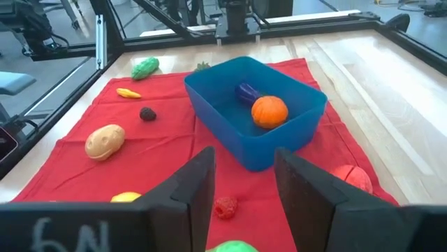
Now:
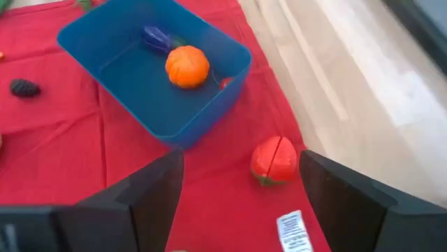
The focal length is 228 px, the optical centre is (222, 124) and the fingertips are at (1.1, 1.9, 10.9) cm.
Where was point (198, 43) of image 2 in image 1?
[280, 95]
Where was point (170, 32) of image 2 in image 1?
[258, 90]
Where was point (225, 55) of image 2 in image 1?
[302, 101]
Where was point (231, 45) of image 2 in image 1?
[309, 93]
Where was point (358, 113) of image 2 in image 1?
[446, 171]
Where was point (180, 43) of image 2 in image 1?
[265, 95]
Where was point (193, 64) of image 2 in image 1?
[274, 106]
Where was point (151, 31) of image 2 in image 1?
[244, 87]
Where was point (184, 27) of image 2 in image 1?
[269, 85]
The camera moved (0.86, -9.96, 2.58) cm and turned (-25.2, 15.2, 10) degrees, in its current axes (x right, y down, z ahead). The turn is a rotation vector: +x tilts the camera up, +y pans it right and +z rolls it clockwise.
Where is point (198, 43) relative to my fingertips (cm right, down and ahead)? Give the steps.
Match in image 1: (280, 95)
Lens distortion: small
With the camera's turn undone = (280, 95) rotated by (25.2, -15.2, -10) degrees = (206, -24)
Shift in y = -24 − 43 = -67 px
Pixels from centre = -24 − 124 = -148 px
Depth = (focal length × move down − pixels from centre × move ahead) ÷ shift = (228 × (-9.96) − (-148) × 2.58) ÷ (-67) = (-2270.88 − (-381.84)) ÷ (-67) = -1889.04 ÷ (-67) = 28.2 cm
Right of the camera ≈ -3.0 cm
Down from the camera ≈ -10.2 cm
Offset = (right, down, depth) − fingertips = (-3.0, -10.2, 28.2) − (1.1, 1.9, 10.9) = (-4.1, -12.1, 17.3) cm
Would closing now pinch that exact spot? no
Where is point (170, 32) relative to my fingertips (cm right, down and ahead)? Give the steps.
Match in image 1: (258, 90)
Lens distortion: small
With the camera's turn undone = (258, 90) rotated by (25.2, -15.2, -10) degrees = (180, -29)
Shift in y = -29 − 32 = -61 px
Pixels from centre = -29 − 124 = -153 px
Depth = (focal length × move down − pixels from centre × move ahead) ÷ shift = (228 × (-9.96) − (-153) × 2.58) ÷ (-61) = (-2270.88 − (-394.74)) ÷ (-61) = -1876.14 ÷ (-61) = 30.8 cm
Right of the camera = (x − centre x) × depth ÷ focal length = (170 − 222) × 30.8 ÷ 228 = -7.0 cm
Down from the camera = (y − centre y) × depth ÷ focal length = (32 − 124) × 30.8 ÷ 228 = -12.4 cm
Offset = (right, down, depth) − fingertips = (-7.0, -12.4, 30.8) − (1.1, 1.9, 10.9) = (-8.1, -14.3, 19.9) cm
Would closing now pinch that exact spot? no
